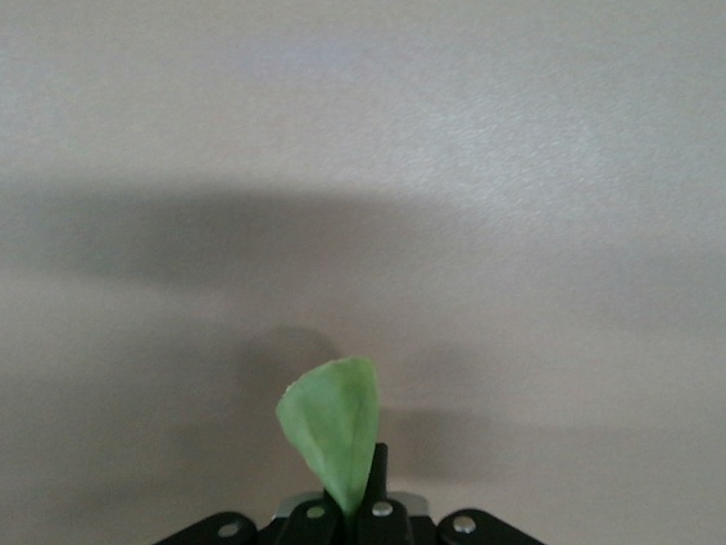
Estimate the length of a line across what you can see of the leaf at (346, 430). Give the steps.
True size ≈ 2.5 cm
Opposite edges: (306, 461), (379, 406)
Apparent size = sqrt((379 - 306)^2 + (461 - 406)^2) = 91 px
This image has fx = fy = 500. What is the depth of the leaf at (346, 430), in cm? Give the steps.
Distance from the camera = focal length * true size / apparent size = 500 * 2.5 / 91 = 13.7 cm
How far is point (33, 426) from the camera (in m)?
0.172
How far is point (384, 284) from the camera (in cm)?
16.7
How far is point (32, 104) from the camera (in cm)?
15.3
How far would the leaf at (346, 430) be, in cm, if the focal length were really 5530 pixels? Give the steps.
Distance from the camera = focal length * true size / apparent size = 5530 * 2.5 / 91 = 151.9 cm
